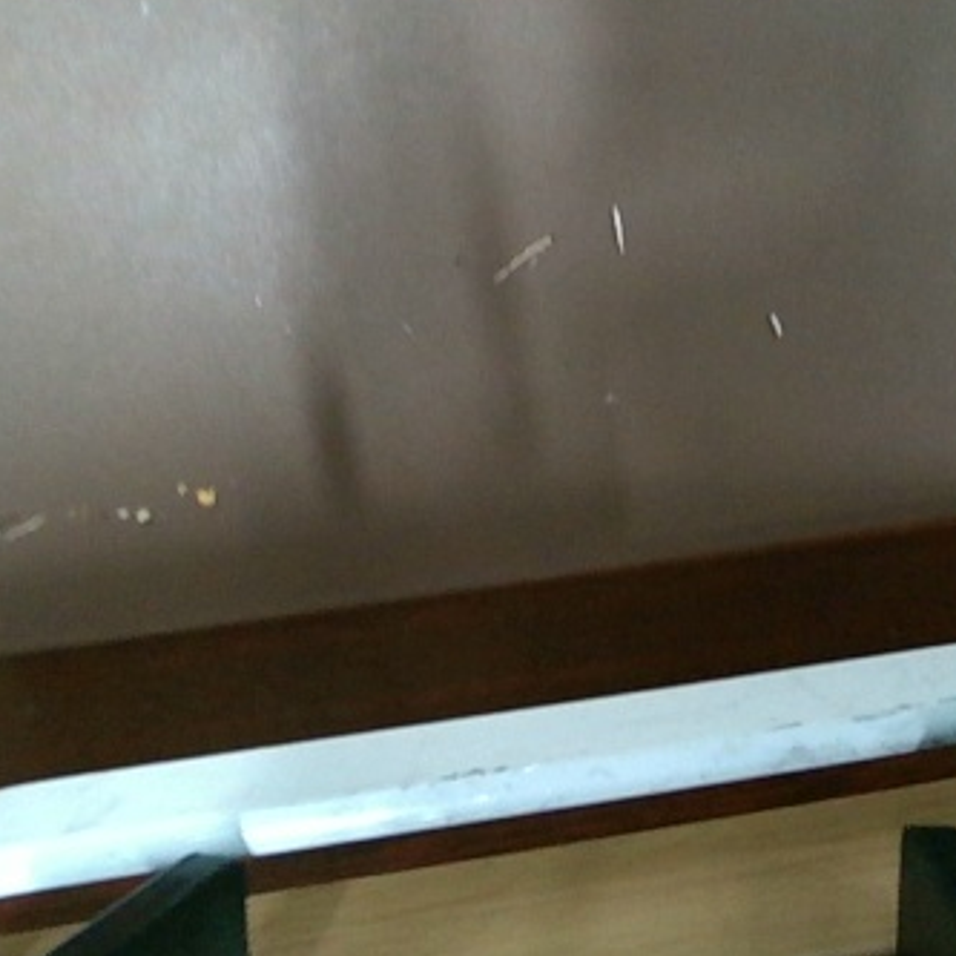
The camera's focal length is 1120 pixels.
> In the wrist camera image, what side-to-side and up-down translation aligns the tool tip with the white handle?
6.7 centimetres left and 1.1 centimetres up to line up with the white handle.
